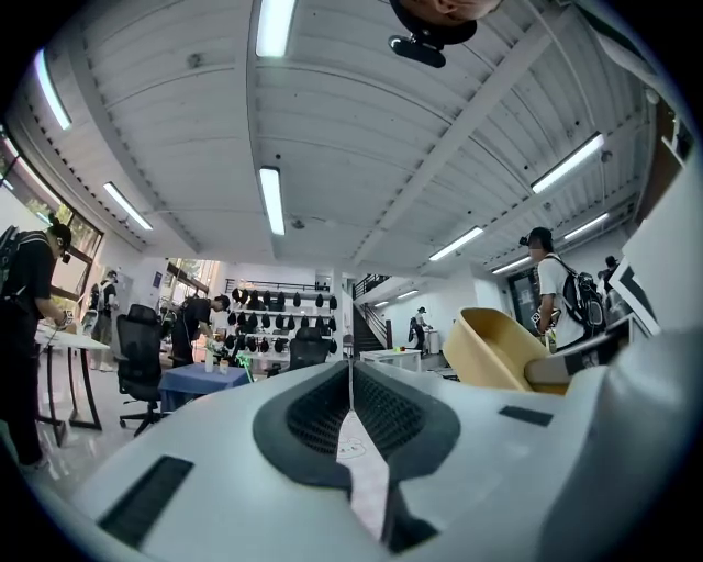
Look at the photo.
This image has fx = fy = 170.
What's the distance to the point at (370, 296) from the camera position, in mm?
The point at (370, 296) sits about 6306 mm away.

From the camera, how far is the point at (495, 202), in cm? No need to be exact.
Maybe 216 cm.

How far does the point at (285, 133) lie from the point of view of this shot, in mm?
About 1330 mm.

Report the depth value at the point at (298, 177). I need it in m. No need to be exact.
Estimated at 1.91 m.

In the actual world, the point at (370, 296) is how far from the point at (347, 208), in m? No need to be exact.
roughly 4.25 m

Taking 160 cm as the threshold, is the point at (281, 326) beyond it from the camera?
yes

